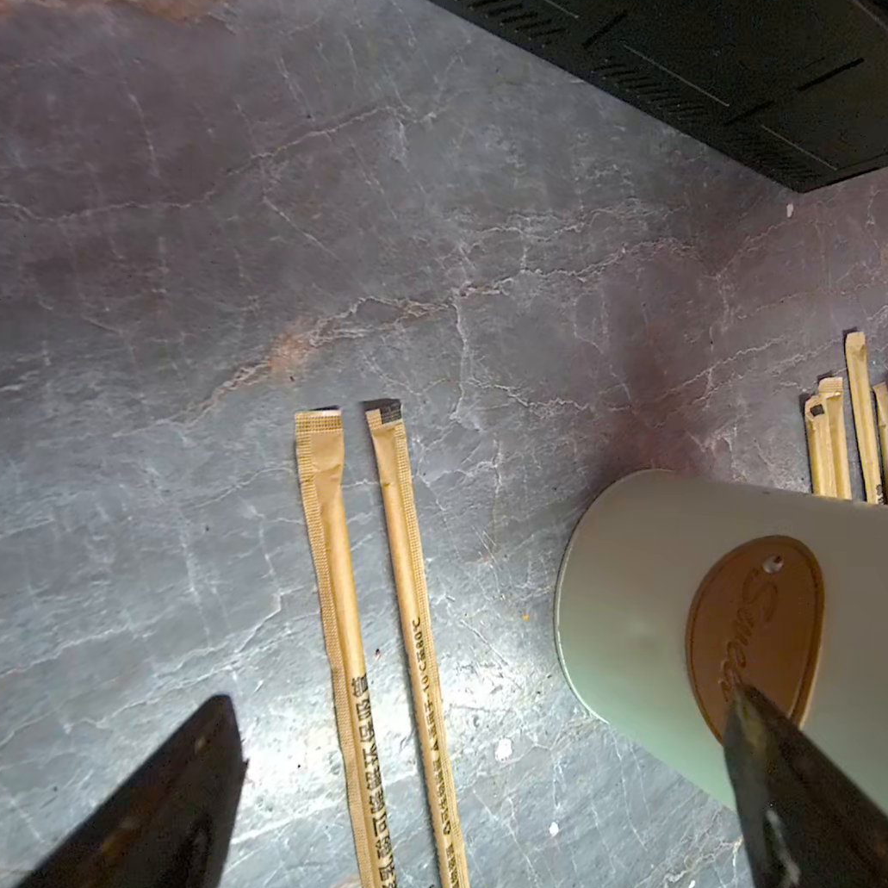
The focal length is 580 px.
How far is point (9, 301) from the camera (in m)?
0.15
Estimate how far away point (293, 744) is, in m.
0.18
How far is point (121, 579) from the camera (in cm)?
16.3
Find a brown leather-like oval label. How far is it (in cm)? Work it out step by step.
Pixel: (755, 611)
Edges: (686, 638), (819, 638)
Apparent size = 819 - 686 = 133 px
True size: about 3.8 cm
Distance = focal length * true size / apparent size = 580 * 3.8 / 133 = 16.6 cm
